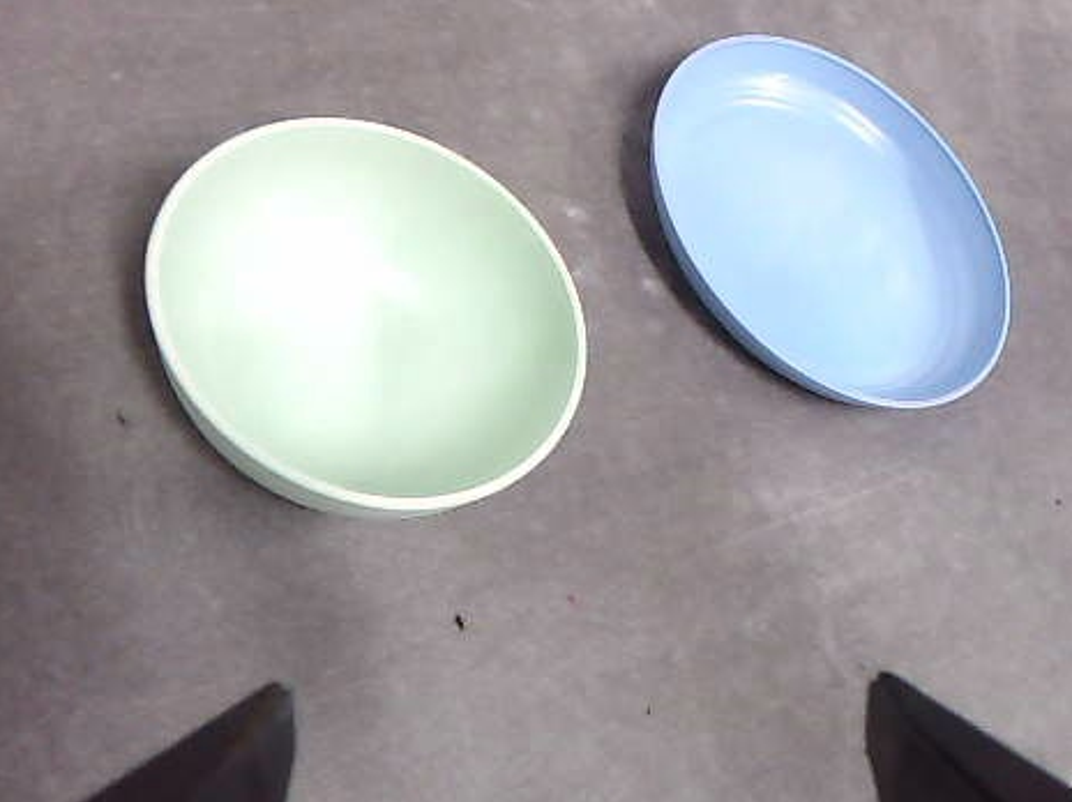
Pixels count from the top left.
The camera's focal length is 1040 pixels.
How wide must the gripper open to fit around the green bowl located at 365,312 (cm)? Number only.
13.7

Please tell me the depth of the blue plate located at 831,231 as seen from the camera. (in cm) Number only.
50.9

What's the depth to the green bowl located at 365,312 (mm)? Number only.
374

